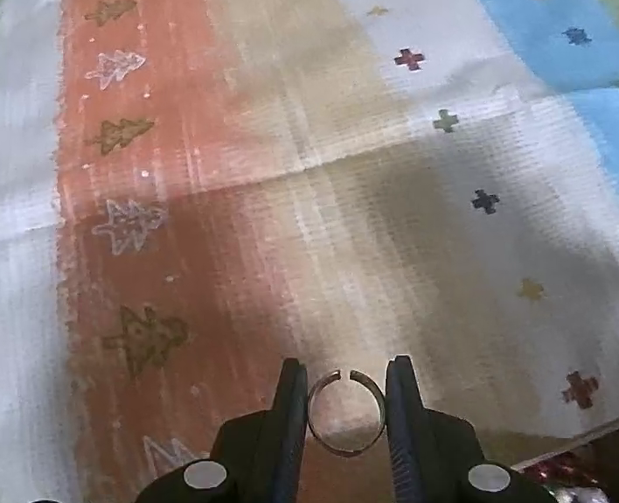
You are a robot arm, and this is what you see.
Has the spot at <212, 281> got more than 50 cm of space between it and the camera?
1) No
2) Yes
1)
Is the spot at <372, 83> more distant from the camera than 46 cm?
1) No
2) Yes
1)
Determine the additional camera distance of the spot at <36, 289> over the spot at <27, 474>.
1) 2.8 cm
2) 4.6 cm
2)
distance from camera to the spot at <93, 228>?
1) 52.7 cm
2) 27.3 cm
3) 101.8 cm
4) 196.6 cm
2)
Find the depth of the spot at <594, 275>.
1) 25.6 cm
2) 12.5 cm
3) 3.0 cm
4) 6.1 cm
1)
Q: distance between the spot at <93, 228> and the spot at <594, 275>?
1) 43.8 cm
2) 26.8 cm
2)
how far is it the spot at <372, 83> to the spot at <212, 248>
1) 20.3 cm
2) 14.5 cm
2)
